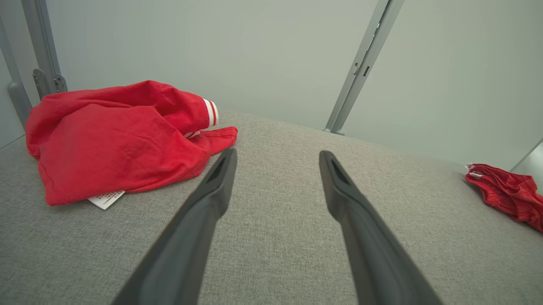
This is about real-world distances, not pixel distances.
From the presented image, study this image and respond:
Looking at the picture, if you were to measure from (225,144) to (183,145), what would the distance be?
0.07 metres

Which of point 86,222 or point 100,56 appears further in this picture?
point 100,56

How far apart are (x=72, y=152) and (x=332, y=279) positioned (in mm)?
276

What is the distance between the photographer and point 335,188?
87 millimetres

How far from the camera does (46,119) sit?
0.21 meters

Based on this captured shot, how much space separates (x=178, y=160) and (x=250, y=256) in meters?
0.13

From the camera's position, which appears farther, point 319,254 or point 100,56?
point 100,56

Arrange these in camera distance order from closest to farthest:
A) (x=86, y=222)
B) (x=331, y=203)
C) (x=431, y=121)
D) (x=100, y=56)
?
(x=331, y=203) → (x=86, y=222) → (x=100, y=56) → (x=431, y=121)

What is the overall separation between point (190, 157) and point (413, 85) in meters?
0.76

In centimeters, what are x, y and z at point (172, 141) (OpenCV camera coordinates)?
(-11.5, -0.6, 24.3)

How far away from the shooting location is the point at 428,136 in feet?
2.60

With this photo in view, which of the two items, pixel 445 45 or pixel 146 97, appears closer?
pixel 146 97

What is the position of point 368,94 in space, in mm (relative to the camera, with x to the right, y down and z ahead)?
(336, -178, 702)

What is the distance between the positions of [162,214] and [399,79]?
2.511 feet

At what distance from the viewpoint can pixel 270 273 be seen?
0.609 ft

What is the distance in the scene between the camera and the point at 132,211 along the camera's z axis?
7.81 inches

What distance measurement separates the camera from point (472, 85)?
0.68 m

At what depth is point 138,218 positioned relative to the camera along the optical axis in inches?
7.68

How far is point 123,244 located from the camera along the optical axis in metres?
0.17

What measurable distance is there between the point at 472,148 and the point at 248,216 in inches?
41.49

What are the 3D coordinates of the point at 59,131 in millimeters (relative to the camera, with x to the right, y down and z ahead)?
(-225, -16, 211)

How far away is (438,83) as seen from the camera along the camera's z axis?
2.211ft

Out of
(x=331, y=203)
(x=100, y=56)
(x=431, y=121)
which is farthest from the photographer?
(x=431, y=121)
